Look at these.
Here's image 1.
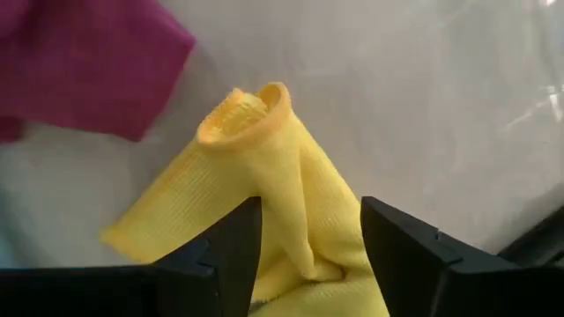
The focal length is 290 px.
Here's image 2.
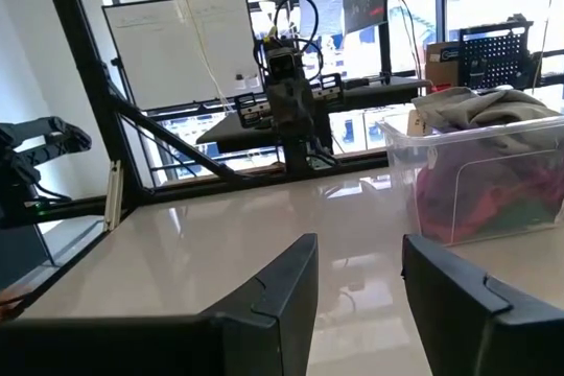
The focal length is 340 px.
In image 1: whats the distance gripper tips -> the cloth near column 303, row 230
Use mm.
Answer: 15 millimeters.
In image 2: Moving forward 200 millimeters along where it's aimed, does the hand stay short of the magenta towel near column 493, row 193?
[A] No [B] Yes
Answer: B
